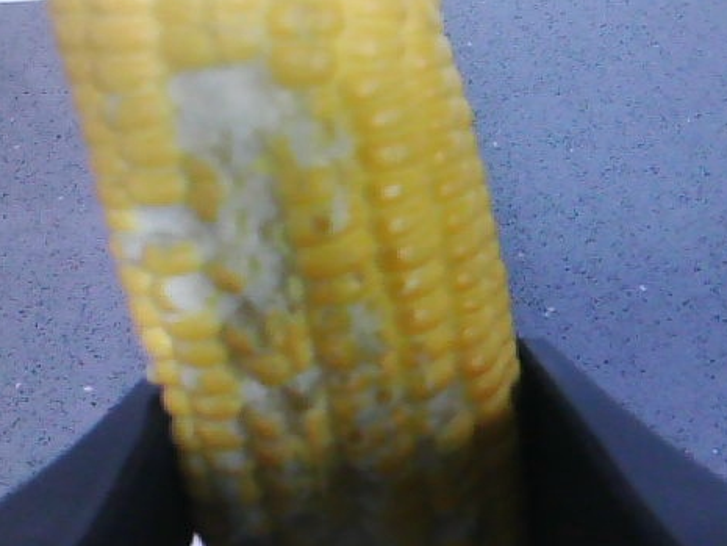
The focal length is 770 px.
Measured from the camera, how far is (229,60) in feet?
0.268

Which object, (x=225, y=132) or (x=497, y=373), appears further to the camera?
(x=497, y=373)

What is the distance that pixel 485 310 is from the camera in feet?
0.323

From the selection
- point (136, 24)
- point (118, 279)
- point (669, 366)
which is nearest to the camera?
point (136, 24)

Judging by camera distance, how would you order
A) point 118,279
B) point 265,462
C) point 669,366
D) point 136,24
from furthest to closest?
point 118,279, point 669,366, point 265,462, point 136,24

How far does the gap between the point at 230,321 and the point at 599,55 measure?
0.490 meters

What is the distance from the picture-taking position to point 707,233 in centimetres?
46.1

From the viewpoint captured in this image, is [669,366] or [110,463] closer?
[110,463]

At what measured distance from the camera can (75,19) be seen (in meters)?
0.080

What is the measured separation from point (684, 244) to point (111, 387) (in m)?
0.337

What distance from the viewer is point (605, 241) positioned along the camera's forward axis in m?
0.462

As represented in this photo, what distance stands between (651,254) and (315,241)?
1.332 ft

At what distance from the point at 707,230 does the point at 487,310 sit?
41.0 cm

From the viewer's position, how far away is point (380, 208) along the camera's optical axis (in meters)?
0.088

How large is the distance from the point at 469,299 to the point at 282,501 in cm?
3.6

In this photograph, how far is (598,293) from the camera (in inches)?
17.61

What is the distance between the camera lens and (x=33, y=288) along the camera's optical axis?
46.2 cm

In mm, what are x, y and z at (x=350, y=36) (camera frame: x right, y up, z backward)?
(-1, 25, -81)

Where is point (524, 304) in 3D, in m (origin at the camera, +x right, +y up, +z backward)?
(0.092, -0.018, -0.446)

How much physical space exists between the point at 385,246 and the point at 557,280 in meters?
0.378

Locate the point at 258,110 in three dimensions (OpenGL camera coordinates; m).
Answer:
(-0.012, 0.018, -0.085)

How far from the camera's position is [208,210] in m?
0.087

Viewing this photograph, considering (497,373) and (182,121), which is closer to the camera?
(182,121)
